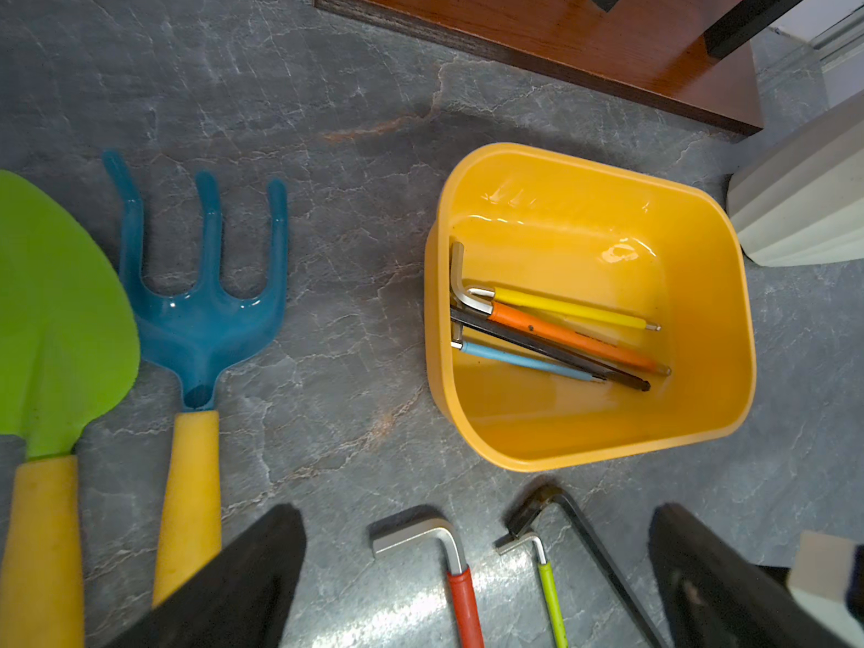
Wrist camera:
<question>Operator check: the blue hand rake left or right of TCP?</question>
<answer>left</answer>
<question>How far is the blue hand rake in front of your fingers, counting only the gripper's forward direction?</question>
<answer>97 millimeters</answer>
